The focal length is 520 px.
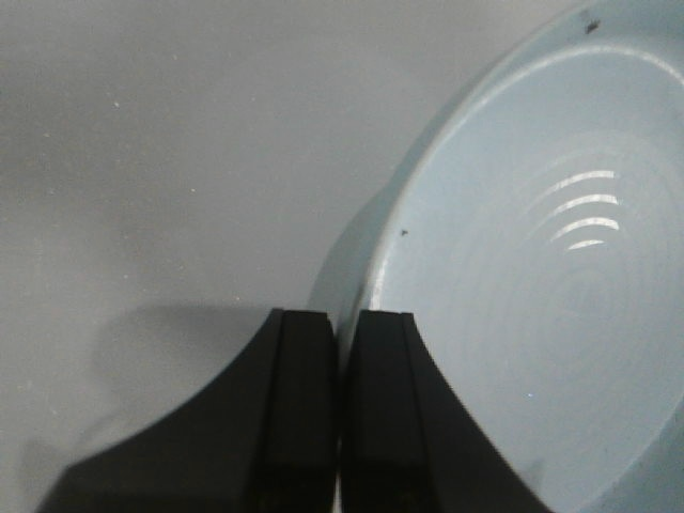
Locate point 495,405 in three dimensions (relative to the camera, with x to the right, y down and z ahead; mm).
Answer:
(46, 52, 157)

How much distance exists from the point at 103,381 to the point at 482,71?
18.0 cm

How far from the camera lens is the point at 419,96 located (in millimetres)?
200

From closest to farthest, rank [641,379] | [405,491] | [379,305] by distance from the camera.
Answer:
[405,491] → [379,305] → [641,379]

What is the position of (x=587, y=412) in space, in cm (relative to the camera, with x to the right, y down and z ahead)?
(8.0, 5.9, 17.3)

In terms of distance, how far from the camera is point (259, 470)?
71 mm

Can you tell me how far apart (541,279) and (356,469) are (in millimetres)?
99

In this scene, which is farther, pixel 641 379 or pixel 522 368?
pixel 641 379

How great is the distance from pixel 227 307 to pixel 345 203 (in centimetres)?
5.7

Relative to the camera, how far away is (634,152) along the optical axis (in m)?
0.155

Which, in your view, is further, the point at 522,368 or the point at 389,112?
the point at 389,112

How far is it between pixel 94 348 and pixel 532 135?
146 mm

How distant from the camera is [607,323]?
0.168m

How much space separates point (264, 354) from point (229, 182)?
3.57 inches

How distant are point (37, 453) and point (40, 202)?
8.1 cm

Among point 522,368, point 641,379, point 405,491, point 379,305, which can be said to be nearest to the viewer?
point 405,491

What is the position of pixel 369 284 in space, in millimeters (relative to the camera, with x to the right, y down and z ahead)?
(7, 13, 134)

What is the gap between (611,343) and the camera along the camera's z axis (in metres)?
0.170

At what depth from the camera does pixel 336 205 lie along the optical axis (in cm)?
19.3

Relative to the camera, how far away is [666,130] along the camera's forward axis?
6.18 inches

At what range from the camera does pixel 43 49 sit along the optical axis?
144mm

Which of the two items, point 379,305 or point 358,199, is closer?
point 379,305

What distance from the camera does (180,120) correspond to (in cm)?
16.4
